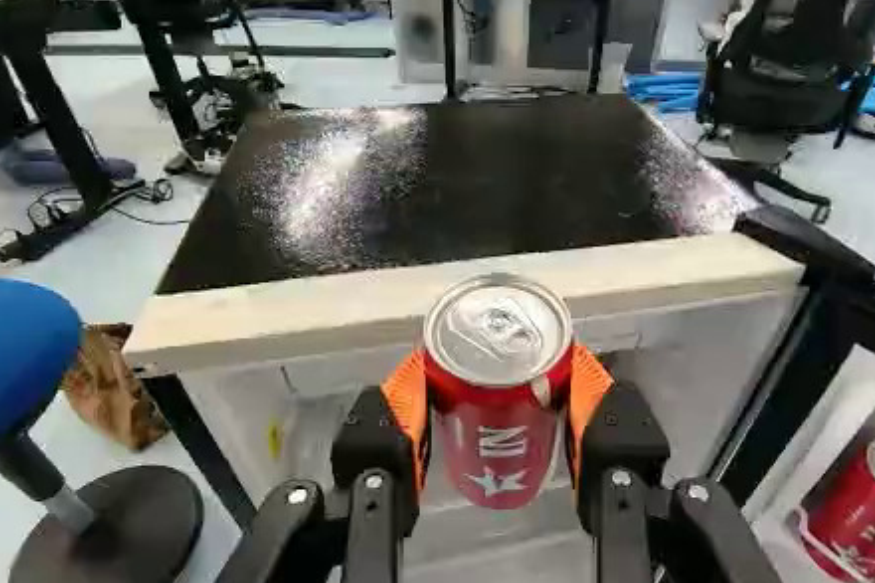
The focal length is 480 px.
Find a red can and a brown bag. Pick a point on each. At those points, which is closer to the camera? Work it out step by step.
Red can: at (500, 424), depth ~ 16.4 cm
Brown bag: at (114, 388), depth ~ 104.2 cm
Compare the depths: 16.4 < 104.2
Answer: red can
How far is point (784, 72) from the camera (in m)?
1.68
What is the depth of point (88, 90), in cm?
309.9
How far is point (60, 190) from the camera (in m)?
2.06
